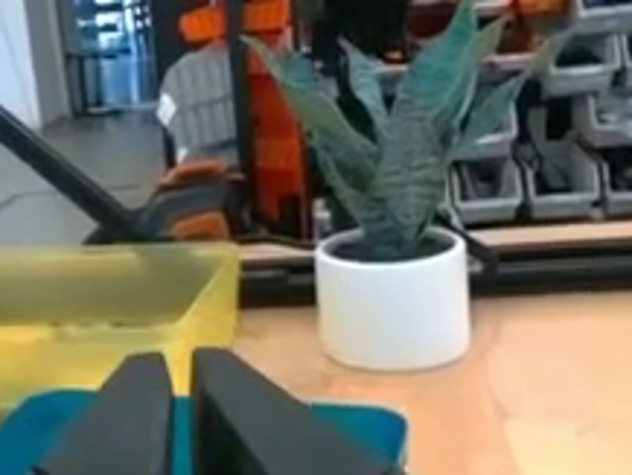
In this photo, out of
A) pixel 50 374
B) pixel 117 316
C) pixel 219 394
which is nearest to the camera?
pixel 219 394

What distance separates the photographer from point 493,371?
627mm

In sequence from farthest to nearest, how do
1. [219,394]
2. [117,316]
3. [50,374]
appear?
[117,316] → [50,374] → [219,394]

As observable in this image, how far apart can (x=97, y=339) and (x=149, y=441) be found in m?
0.495

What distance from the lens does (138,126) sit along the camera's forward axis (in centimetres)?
500.2

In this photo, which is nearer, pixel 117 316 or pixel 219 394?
pixel 219 394

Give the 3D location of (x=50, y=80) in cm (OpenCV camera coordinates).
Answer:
(-143.5, -86.0, 497.2)

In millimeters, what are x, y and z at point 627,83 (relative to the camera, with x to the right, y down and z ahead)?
(659, -341, 2292)

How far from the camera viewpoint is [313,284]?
2.501 feet

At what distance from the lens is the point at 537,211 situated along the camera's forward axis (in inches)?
92.77

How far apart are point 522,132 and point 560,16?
288 millimetres

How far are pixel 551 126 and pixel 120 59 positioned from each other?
3025 mm

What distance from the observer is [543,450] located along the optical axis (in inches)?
20.91

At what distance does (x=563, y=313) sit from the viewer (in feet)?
2.371

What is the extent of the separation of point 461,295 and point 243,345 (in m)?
0.154

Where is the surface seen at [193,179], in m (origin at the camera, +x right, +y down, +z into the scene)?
(-0.335, -0.158, 2.556)

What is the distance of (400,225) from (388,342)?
76 millimetres

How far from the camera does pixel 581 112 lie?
7.705 ft

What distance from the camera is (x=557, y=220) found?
2382 millimetres

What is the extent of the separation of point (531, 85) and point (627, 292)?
5.564 feet

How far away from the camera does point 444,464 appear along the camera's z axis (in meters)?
0.515

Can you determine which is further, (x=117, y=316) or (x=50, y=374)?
(x=117, y=316)
